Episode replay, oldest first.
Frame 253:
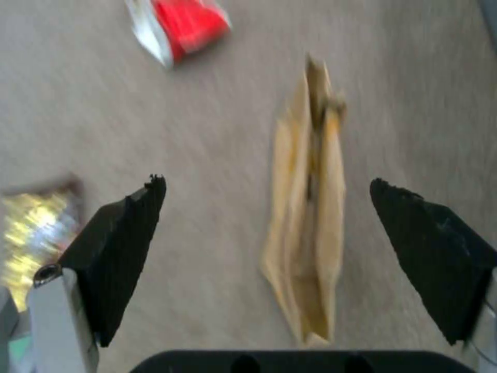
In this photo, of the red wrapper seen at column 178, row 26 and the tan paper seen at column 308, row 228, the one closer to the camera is the tan paper.
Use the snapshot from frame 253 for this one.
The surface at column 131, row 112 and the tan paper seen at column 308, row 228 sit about 24cm from each other.
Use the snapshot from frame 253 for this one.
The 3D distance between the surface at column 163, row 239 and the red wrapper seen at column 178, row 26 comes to 19cm.
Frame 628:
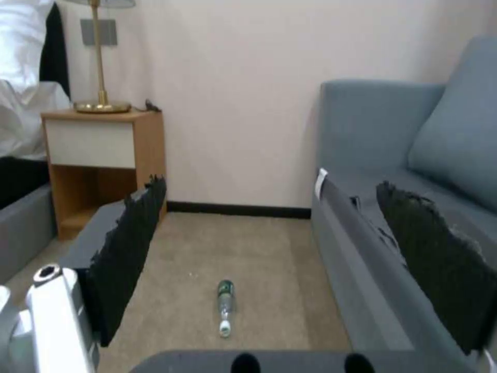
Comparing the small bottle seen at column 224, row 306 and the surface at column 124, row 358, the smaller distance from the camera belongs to the surface at column 124, row 358.
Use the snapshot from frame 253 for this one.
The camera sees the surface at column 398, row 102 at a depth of 30cm.
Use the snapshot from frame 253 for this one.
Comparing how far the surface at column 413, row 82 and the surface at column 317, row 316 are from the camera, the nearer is the surface at column 317, row 316.
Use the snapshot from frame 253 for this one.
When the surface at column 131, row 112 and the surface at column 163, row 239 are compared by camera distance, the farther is the surface at column 131, row 112.
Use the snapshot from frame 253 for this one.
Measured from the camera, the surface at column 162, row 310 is 26cm away.
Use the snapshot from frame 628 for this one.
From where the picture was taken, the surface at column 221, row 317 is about 79cm away.
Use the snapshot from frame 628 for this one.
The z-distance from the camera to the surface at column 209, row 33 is 127cm.
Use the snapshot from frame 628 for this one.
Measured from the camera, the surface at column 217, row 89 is 133cm away.
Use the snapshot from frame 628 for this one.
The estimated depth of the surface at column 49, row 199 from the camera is 111cm.
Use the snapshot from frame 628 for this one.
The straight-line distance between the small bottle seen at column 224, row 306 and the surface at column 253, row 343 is 12cm.
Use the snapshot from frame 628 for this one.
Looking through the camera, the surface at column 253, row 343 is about 75cm away.
